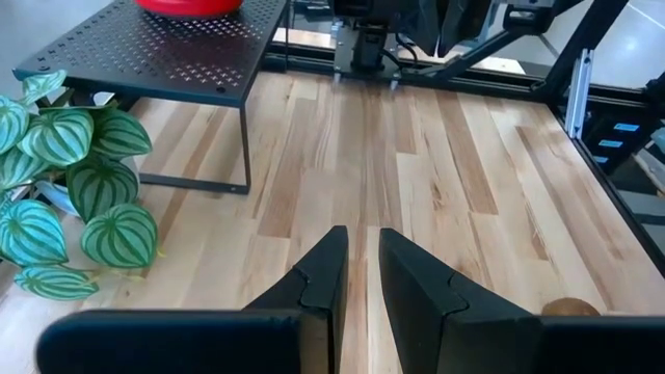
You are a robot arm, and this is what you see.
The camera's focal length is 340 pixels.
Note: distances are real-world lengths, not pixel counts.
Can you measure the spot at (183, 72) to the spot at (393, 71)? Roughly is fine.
41 cm

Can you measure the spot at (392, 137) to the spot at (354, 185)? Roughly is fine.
13 cm

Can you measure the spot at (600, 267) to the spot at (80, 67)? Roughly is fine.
61 cm

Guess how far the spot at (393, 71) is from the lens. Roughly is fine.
64 cm

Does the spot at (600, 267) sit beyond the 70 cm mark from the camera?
no

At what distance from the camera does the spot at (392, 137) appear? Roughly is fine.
54 cm

